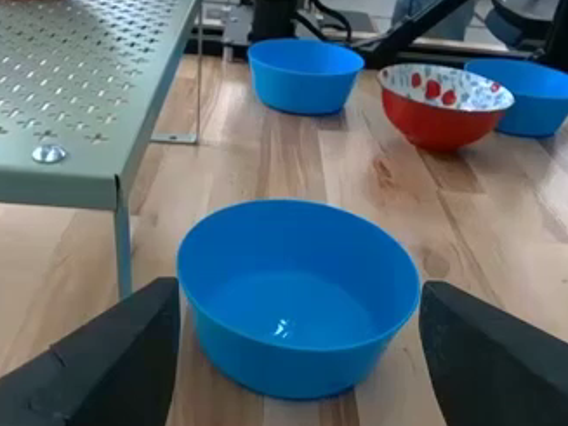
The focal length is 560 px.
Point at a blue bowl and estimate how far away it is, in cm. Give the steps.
Position in the image: (299, 294)
Edge pixels: (298, 200), (298, 399)
Span in pixels = 399 - 200 = 199 px
Real span ≈ 11.0 cm
Distance = focal length · real span / span in pixels = 560 · 11.0 / 199 = 31.0 cm
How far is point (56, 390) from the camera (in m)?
0.063
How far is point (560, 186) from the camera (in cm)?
50.5
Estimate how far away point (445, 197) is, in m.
0.473
